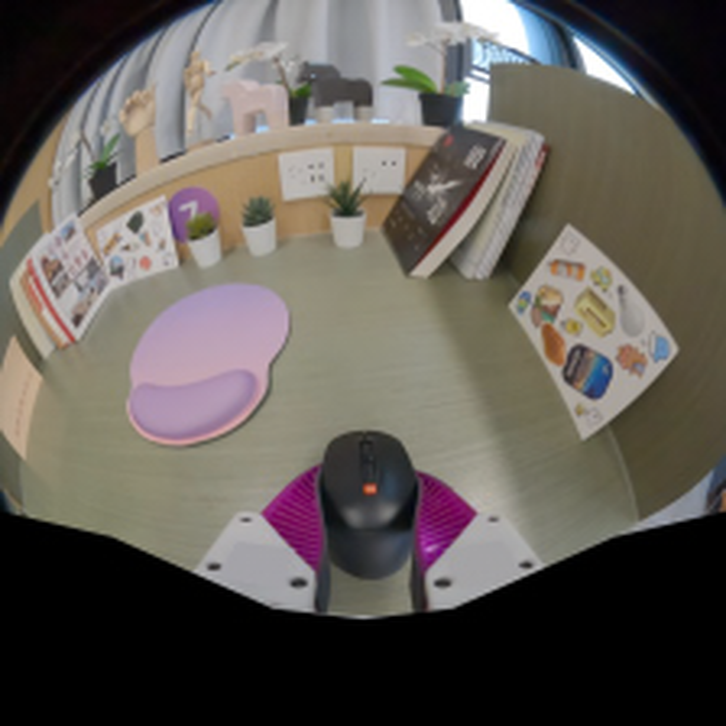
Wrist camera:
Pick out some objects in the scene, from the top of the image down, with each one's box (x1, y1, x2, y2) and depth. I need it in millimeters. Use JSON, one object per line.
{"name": "black book", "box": [382, 126, 515, 279], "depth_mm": 305}
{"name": "white wall socket", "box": [353, 146, 405, 194], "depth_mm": 399}
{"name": "white wall socket", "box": [279, 149, 334, 201], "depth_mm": 385}
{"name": "small potted succulent", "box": [327, 182, 366, 250], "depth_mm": 403}
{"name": "small potted succulent", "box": [243, 198, 275, 256], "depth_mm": 394}
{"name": "small potted succulent", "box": [188, 214, 220, 269], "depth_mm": 383}
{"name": "purple mouse pad", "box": [126, 285, 288, 447], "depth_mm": 280}

